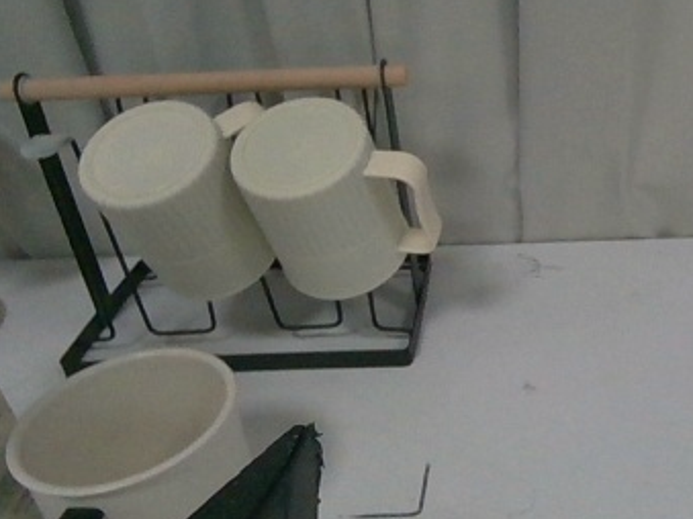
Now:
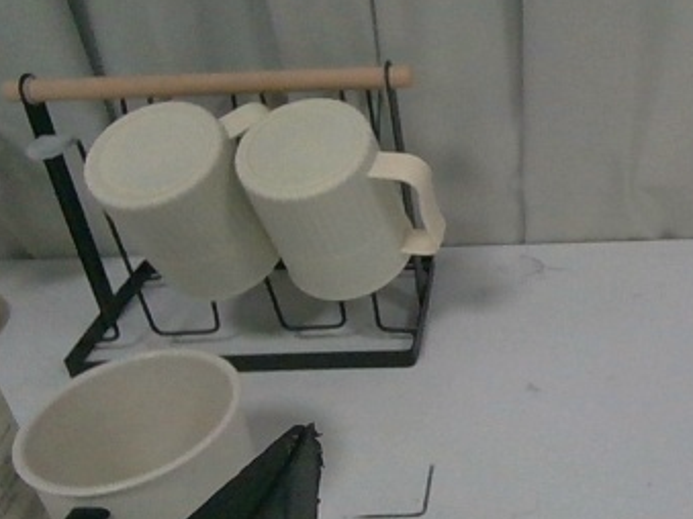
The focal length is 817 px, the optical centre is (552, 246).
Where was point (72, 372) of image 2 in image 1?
[68, 372]
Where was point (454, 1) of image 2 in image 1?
out of view
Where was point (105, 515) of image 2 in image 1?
[99, 516]
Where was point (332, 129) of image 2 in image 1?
[327, 128]
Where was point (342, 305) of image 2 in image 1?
[338, 304]
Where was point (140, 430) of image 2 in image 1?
[134, 430]
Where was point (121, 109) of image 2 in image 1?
[116, 108]
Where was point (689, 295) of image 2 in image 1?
[687, 293]
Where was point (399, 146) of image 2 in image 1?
[395, 144]
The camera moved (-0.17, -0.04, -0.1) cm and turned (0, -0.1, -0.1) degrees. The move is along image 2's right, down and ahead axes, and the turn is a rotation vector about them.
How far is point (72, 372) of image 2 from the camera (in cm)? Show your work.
Match in image 1: (68, 372)
Lens distortion: small
Without the rotation = (68, 372) rotated by (0, 0.1, 0.1) degrees = (70, 371)
Parallax in x = 70 − 72 = -2 px, too small to triangulate
Depth by eye ≈ 51.9 cm
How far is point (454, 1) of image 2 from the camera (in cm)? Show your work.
Match in image 1: out of view, so can't triangulate
Depth by eye ≈ 52.0 cm
